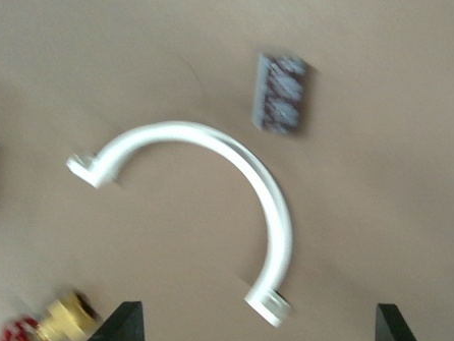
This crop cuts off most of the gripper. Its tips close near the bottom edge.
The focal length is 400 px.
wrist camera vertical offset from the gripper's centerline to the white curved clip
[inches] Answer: 2.3 inches up
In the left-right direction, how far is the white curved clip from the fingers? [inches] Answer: 0.5 inches to the left
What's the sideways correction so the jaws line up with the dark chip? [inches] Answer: 0.4 inches to the right
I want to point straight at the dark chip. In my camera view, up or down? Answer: up
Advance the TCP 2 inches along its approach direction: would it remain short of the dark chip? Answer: yep
